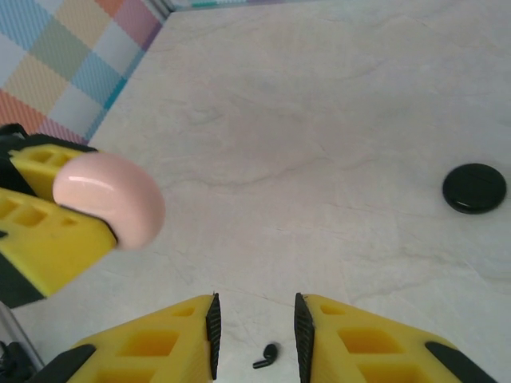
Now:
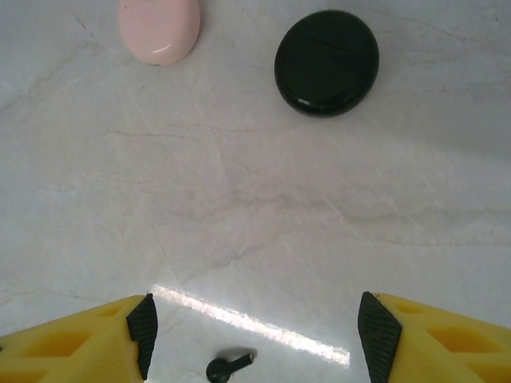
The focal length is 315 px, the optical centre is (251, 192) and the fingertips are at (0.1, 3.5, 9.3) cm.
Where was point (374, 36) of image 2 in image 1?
[505, 180]
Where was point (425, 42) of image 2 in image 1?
out of view
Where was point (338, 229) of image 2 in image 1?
[475, 282]
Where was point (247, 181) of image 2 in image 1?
[412, 243]
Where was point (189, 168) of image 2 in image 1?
[373, 230]
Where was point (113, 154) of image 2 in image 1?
[323, 214]
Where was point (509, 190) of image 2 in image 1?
out of view
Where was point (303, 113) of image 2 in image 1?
[457, 210]
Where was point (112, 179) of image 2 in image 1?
[318, 228]
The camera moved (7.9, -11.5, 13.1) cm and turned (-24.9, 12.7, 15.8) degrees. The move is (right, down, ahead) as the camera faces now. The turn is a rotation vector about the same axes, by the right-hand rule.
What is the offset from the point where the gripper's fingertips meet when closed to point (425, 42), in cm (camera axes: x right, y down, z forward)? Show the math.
In image 1: out of view, so can't triangulate
Depth ≈ 14.8 cm
Right of the camera = (x − centre x) × depth ÷ focal length = (425 − 251) × 14.8 ÷ 315 = 8.2 cm
Down from the camera = (y − centre y) × depth ÷ focal length = (42 − 192) × 14.8 ÷ 315 = -7.0 cm
Offset = (right, down, depth) − fingertips = (8.2, -7.0, 14.8) − (0.1, 3.5, 9.3) = (8.1, -10.5, 5.5) cm
Between the fingers? no
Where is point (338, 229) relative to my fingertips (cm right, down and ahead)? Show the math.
In image 1: (475, 282)
Lens distortion: small
Without the rotation = (475, 282) rotated by (24.9, -12.7, -15.8) degrees = (381, 93)
Parallax in y = 93 − 229 = -136 px
Pixels from centre = 93 − 192 = -99 px
Depth = (focal length × move down − pixels from centre × move ahead) ÷ parallax = (315 × (-11.5) − (-99) × 13.1) ÷ (-136) = (-3622.5 − (-1296.9)) ÷ (-136) = -2325.6 ÷ (-136) = 17.1 cm
Right of the camera = (x − centre x) × depth ÷ focal length = (338 − 251) × 17.1 ÷ 315 = 4.7 cm
Down from the camera = (y − centre y) × depth ÷ focal length = (229 − 192) × 17.1 ÷ 315 = 2.0 cm
Offset = (right, down, depth) − fingertips = (4.7, 2.0, 17.1) − (0.1, 3.5, 9.3) = (4.6, -1.5, 7.8) cm
Between the fingers? no
